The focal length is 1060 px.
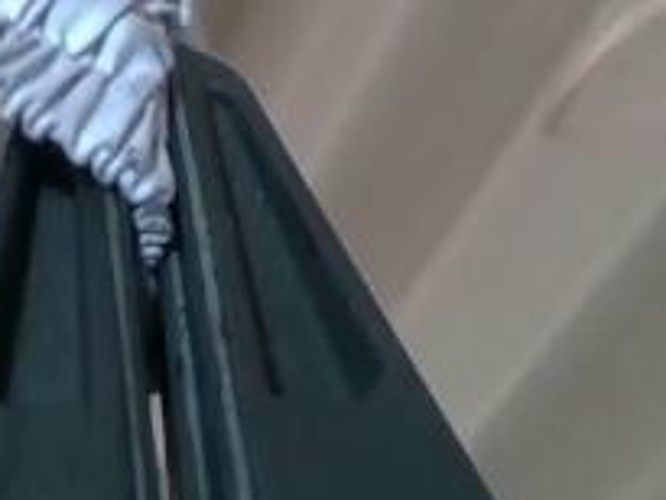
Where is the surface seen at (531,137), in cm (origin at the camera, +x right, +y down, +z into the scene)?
(11.3, -6.8, 67.8)

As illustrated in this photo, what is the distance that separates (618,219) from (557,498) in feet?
0.659

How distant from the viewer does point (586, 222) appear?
0.693 metres

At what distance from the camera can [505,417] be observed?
30.16 inches

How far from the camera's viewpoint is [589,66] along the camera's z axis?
64.6 centimetres

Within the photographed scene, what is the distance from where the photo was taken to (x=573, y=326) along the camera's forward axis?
72.1cm

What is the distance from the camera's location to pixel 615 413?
0.733m

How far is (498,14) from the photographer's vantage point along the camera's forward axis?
62.5 centimetres

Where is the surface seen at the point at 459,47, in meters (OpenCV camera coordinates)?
(0.071, -0.117, 0.640)

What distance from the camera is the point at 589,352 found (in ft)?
2.376

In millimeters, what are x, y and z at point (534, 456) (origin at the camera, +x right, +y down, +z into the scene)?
(123, 131, 768)

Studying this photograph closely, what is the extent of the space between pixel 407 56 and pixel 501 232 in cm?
12.8

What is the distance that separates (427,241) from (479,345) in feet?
0.268

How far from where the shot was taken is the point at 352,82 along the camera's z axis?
2.286 ft

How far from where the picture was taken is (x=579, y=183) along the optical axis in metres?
0.684
